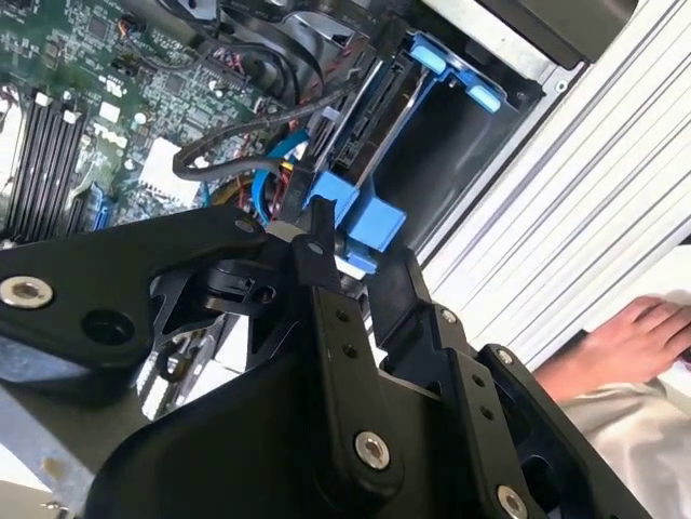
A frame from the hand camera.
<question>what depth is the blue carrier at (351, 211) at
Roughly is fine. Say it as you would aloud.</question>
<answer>twenty-four centimetres</answer>
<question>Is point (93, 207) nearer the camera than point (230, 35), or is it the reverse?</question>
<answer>point (230, 35)</answer>
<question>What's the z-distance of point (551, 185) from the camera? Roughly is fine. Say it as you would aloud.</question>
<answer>thirty-seven centimetres</answer>
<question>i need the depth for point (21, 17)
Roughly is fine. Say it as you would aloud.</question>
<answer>thirty centimetres</answer>
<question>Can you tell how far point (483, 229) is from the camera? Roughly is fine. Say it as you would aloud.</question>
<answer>forty centimetres</answer>
